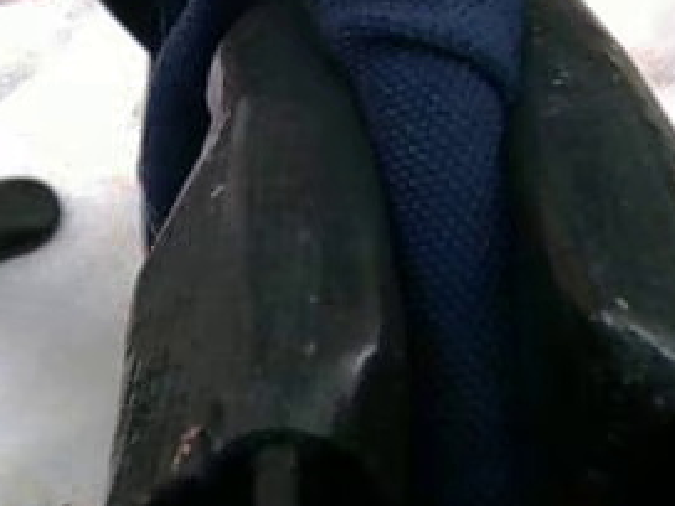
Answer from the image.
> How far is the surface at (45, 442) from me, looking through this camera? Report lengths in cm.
80.3 cm
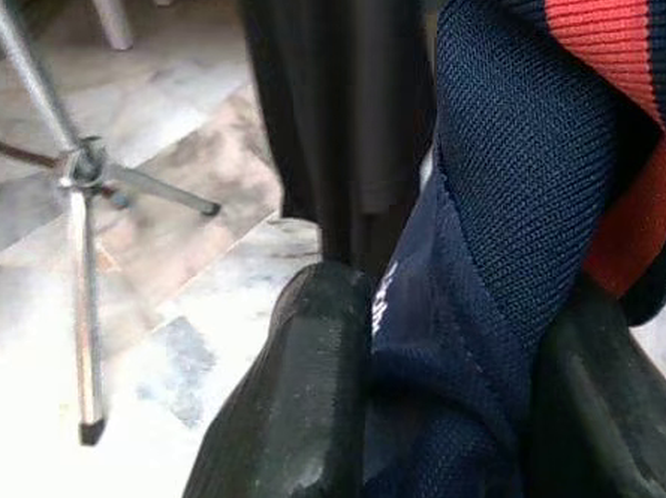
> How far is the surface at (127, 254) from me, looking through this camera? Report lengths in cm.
106.4 cm
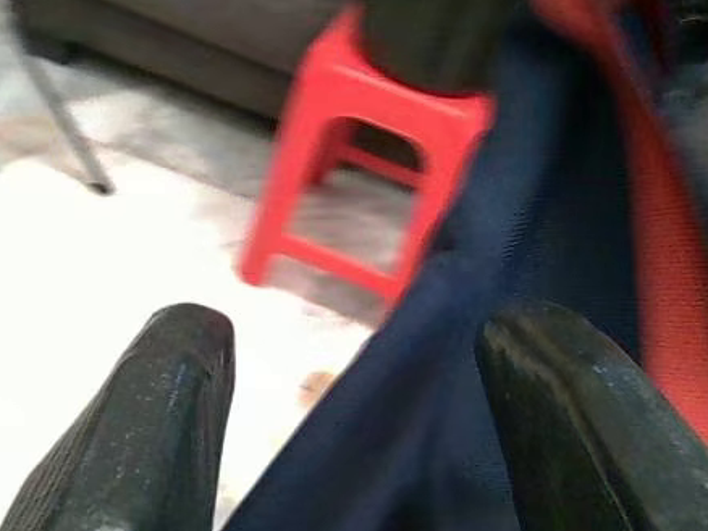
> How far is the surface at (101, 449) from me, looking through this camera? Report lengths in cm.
5.9 cm
